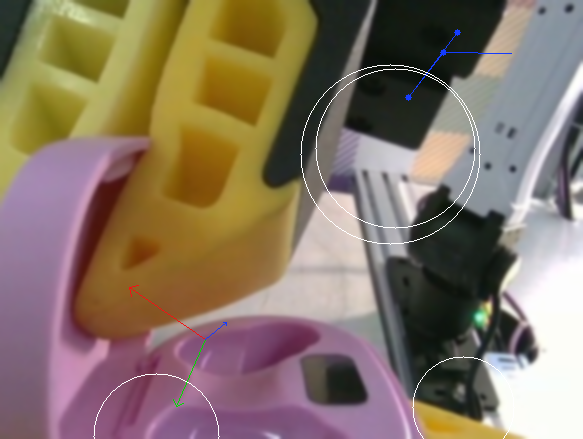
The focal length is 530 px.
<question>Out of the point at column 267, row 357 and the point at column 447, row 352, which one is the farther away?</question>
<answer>the point at column 447, row 352</answer>
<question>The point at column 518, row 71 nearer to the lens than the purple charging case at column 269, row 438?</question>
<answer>nope</answer>
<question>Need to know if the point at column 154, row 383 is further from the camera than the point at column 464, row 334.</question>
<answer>nope</answer>
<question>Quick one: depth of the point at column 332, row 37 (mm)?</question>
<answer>75 millimetres</answer>
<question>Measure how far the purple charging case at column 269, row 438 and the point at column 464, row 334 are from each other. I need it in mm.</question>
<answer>475 millimetres</answer>
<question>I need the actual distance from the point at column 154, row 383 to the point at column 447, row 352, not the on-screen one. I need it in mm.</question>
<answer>459 millimetres</answer>
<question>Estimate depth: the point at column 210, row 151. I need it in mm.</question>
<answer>77 millimetres</answer>
